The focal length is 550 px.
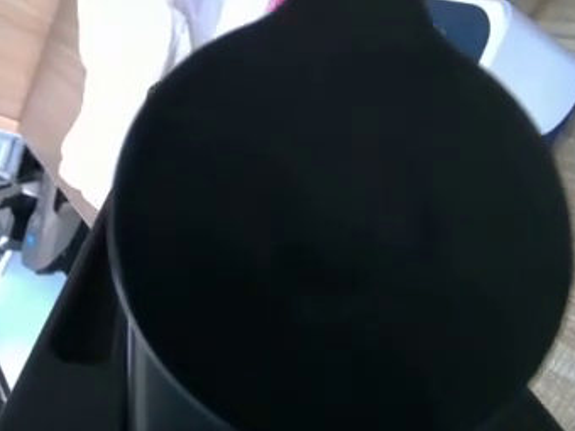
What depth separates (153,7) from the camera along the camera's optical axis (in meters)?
0.43

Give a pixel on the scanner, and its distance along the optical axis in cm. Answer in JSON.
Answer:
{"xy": [511, 43], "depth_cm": 19.1}

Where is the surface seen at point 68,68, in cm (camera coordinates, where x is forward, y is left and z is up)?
(62.5, 26.0, 17.6)

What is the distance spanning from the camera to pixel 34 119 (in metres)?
0.67

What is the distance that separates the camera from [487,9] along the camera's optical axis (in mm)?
193

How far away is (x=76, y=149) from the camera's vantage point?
41.1 cm

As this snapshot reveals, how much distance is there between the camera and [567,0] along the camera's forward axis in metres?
0.25

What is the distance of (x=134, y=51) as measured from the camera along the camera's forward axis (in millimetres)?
443

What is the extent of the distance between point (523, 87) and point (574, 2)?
0.238ft

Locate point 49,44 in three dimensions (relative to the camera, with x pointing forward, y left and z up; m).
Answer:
(0.677, 0.308, 0.224)

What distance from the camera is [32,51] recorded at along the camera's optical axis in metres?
0.68

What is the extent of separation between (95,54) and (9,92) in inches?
12.63

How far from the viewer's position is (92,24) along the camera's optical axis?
440mm
